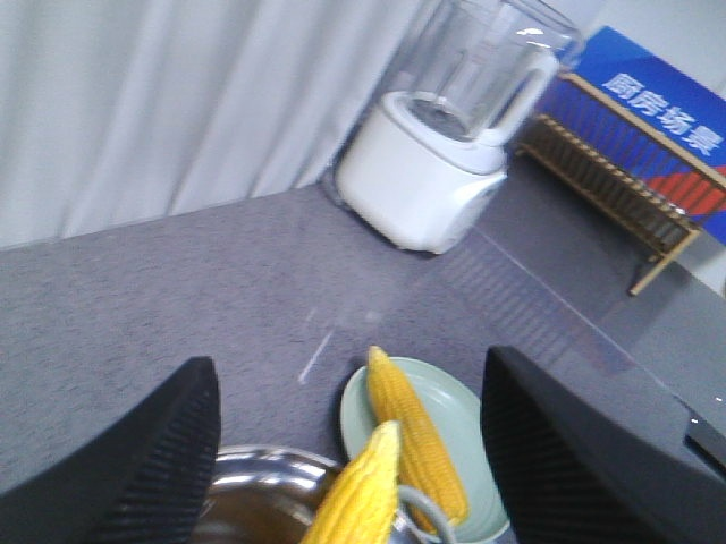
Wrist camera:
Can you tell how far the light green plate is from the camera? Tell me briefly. Close to 0.604 m.
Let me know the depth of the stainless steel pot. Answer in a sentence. It's roughly 0.333 m from the lens.
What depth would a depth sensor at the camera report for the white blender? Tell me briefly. 0.737 m or so.
